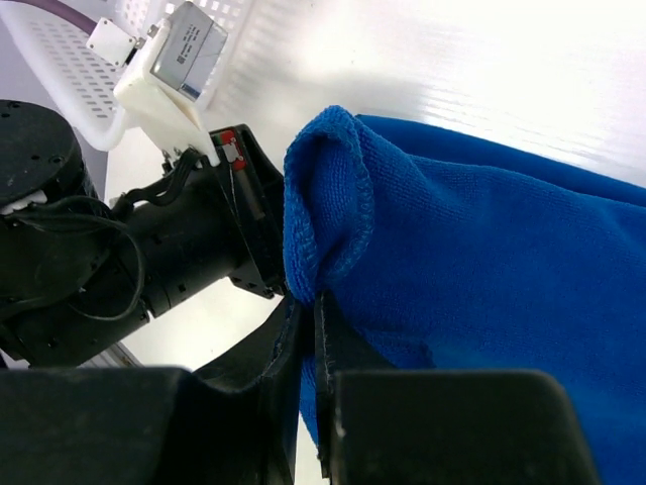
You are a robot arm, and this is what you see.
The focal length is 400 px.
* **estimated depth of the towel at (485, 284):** 17.7 cm
